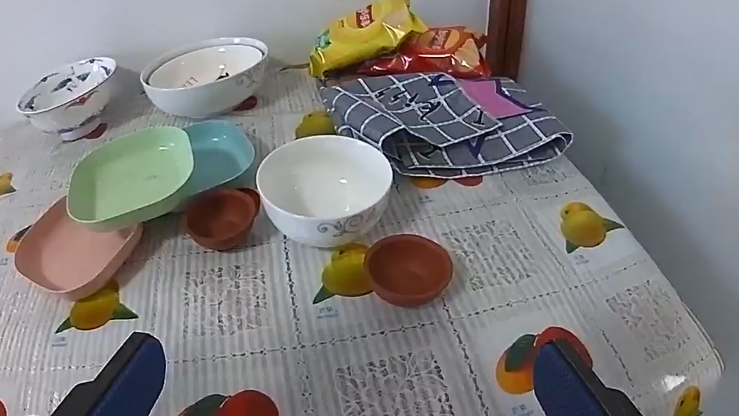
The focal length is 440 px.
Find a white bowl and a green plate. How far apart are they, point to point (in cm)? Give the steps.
White bowl: at (325, 189), depth ≈ 43.6 cm
Green plate: at (132, 180), depth ≈ 43.7 cm
Difference across the image ≈ 21.4 cm
Depth difference = 43.7 - 43.6 = 0.1 cm
Total distance = √(difference across the image² + depth difference²) = √(21.4² + 0.1²) = 21.4 cm
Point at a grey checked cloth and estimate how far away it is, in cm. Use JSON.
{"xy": [432, 122], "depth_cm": 51.1}
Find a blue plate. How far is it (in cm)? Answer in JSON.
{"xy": [223, 151], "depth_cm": 51.9}
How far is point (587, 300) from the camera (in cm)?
34.3
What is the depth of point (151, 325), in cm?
34.0
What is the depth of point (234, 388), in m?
0.300
